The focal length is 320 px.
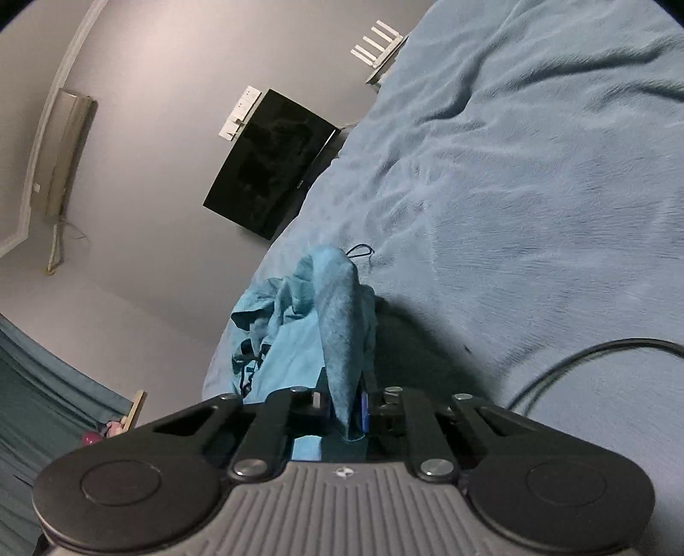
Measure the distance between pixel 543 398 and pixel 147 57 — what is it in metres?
2.602

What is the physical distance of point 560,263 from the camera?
166mm

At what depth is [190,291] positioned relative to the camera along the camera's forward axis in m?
2.334

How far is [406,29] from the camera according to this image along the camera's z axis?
1521mm

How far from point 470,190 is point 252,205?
1.797 metres

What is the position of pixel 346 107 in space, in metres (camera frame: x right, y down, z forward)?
(0.012, -1.230, 1.807)

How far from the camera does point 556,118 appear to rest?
0.199 meters

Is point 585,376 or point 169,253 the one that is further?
point 169,253

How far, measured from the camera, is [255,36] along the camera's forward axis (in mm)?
1493

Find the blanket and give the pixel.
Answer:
(535,193)

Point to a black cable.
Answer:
(585, 353)

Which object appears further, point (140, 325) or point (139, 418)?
point (140, 325)

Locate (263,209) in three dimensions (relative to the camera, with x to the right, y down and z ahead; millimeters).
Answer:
(-503, -546, 1888)

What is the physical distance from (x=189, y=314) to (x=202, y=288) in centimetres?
29.4

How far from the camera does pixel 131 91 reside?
1522 millimetres

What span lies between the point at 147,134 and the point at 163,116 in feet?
0.577

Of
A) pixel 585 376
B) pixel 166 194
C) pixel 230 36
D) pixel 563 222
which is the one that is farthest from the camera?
pixel 166 194

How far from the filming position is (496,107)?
286 mm

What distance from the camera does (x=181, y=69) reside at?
1.527 m
